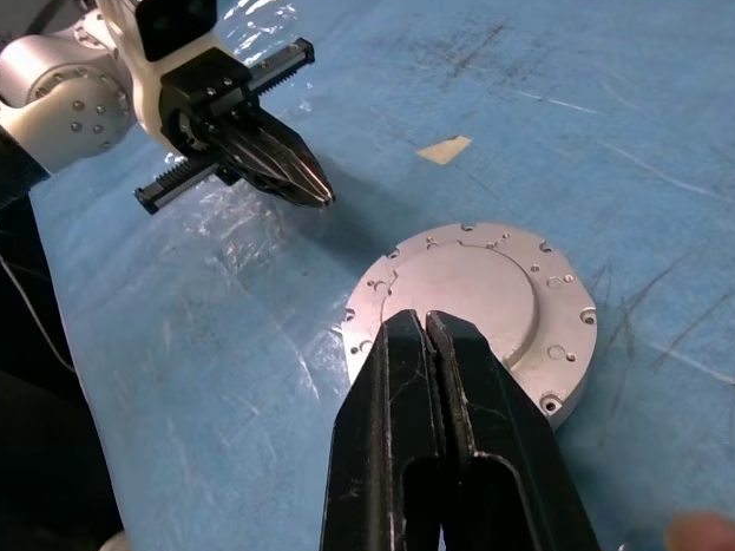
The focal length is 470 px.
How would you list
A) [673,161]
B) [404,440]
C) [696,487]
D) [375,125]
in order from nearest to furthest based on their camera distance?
[404,440], [696,487], [673,161], [375,125]

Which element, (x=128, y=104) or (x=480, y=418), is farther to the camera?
(x=128, y=104)

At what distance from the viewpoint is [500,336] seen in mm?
139

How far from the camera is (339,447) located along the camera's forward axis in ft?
0.212

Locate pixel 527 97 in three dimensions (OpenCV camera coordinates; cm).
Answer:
(9.7, -10.7, 27.9)

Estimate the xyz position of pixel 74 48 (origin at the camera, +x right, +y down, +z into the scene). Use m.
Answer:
(-0.158, -0.123, 0.248)

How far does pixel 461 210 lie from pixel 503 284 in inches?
4.37

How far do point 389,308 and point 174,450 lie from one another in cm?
16.7

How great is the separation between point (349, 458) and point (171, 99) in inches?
8.42

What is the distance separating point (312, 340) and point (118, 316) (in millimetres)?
179

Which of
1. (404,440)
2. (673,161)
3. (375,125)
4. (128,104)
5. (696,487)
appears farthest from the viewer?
(375,125)

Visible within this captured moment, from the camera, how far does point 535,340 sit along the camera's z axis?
0.458 ft

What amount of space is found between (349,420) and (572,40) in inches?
12.08

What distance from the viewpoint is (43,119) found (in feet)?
0.804

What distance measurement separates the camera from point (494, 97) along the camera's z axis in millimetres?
293

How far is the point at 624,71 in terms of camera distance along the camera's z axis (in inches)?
10.10

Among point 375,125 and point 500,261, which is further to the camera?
point 375,125

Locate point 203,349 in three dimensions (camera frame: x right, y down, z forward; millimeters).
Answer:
(-99, 45, 281)

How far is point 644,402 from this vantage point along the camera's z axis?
0.166 meters

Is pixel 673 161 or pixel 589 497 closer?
pixel 589 497

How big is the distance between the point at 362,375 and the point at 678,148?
0.215 metres

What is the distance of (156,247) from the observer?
1.204 ft

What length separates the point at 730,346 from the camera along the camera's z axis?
6.46 inches
